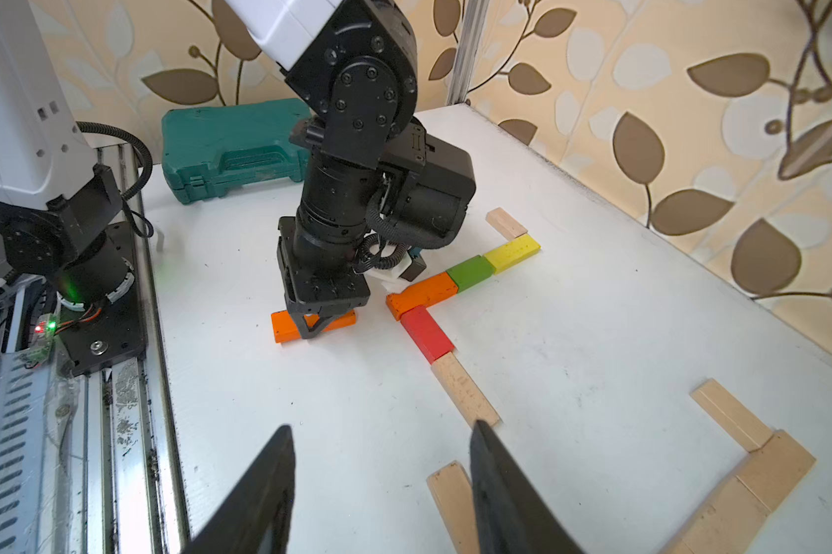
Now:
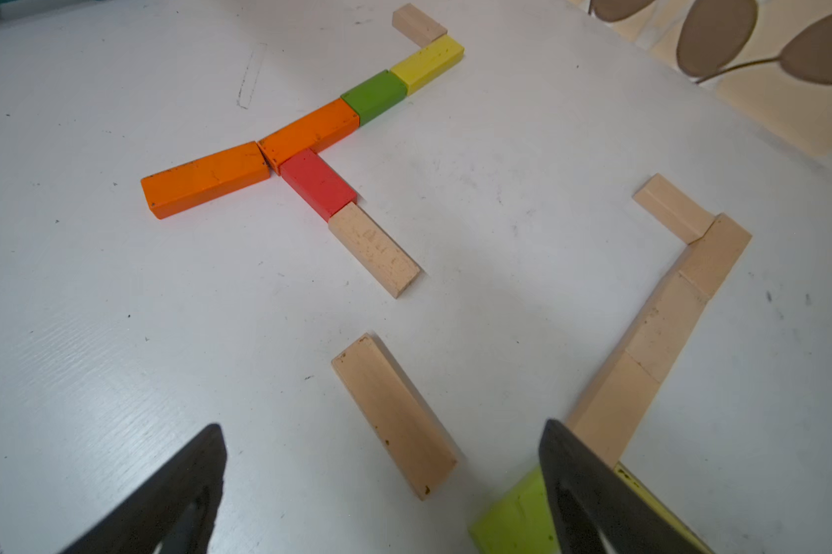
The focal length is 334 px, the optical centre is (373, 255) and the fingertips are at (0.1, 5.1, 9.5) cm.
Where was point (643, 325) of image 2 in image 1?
[700, 519]
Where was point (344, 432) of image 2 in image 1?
[430, 540]
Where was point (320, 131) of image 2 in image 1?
[430, 294]
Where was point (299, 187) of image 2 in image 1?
[413, 333]
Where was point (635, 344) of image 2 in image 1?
[692, 536]
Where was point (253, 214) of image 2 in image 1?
[378, 347]
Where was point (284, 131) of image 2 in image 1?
[406, 290]
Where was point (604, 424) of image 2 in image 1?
out of view
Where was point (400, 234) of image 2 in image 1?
[484, 384]
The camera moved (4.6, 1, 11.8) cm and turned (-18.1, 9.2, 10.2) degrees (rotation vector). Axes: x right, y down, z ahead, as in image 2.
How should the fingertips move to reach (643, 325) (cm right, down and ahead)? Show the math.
Same point in image 1: (700, 519)
Lens distortion: small
Corrected for the turn = (700, 519) rotated by (18.1, -9.2, -10.2) degrees = (597, 319)
Disparity in x = 597 - 643 = -46 px
Pixels from centre = 597 - 373 = 224 px
Depth = (focal length * move right - pixels from centre * move ahead) / disparity = (334 * 4.6 - 224 * 11.8) / (-46) = (1536.4 - 2643.2) / (-46) = -1106.8 / (-46) = 24.1 cm
Right of the camera: about 19.5 cm
Down from the camera: about 4.7 cm
From the fingertips = (right, down, depth) - fingertips = (19.5, 4.7, 24.1) - (0.1, 5.1, 9.5) = (19.4, -0.4, 14.6) cm
Is that point where the fingertips would close? no
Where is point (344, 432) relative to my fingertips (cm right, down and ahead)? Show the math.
Same point in image 1: (430, 540)
Lens distortion: small
Corrected for the turn = (430, 540) rotated by (18.1, -9.2, -10.2) degrees = (402, 382)
Disparity in x = 402 - 344 = 58 px
Pixels from centre = 402 - 373 = 29 px
Depth = (focal length * move right - pixels from centre * move ahead) / disparity = (334 * 4.6 - 29 * 11.8) / 58 = (1536.4 - 342.2) / 58 = 1194.2 / 58 = 20.6 cm
Right of the camera: about -1.8 cm
Down from the camera: about 10.3 cm
From the fingertips = (right, down, depth) - fingertips = (-1.8, 10.3, 20.6) - (0.1, 5.1, 9.5) = (-1.9, 5.2, 11.1) cm
Is that point where the fingertips would close? no
